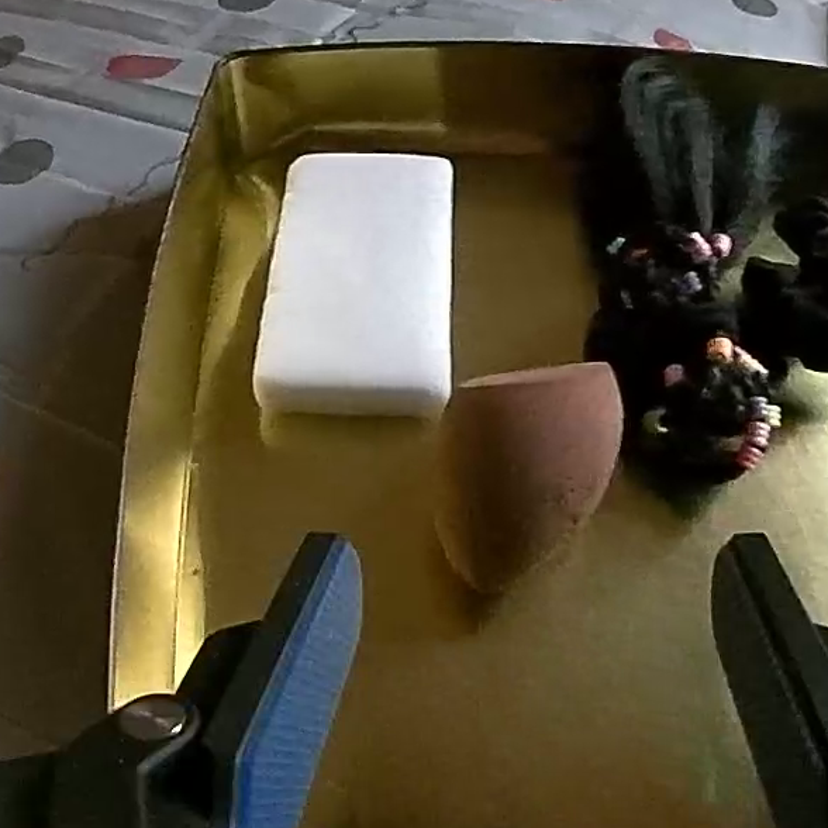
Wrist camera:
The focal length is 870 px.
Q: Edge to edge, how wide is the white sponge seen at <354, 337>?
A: 57 mm
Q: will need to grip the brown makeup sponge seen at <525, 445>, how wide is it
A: 46 mm
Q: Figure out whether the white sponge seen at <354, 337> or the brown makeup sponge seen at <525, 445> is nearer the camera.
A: the brown makeup sponge
